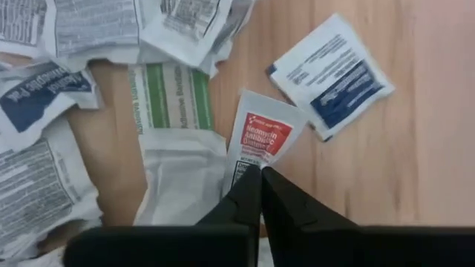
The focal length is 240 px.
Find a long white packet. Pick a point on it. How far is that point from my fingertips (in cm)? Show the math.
Where the fingertips would meet: at (260, 176), depth ≈ 10.9 cm
Long white packet: at (183, 152), depth ≈ 10.1 cm
Ahead = object depth − fingertip depth = 10.1 − 10.9 = -0.8 cm
Right of the fingertips ≈ -3.3 cm
Down from the fingertips ≈ -1.1 cm
Distance = √(ahead² + right² + down²) = √((-0.8)² + (-3.3)² + (-1.1)²) = 3.6 cm
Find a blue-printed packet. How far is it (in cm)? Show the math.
Position in the image: (327, 74)
Edge pixels: (301, 41), (359, 114)
Size in the image = √((359 − 301)² + (114 − 41)²) = 93 px
Physical size ≈ 4.6 cm
Depth = focal length × physical size ÷ size in the image = 240 × 4.6 ÷ 93 = 11.9 cm
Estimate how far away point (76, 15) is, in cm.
10.1
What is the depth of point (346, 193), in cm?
11.6
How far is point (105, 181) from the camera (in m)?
0.10
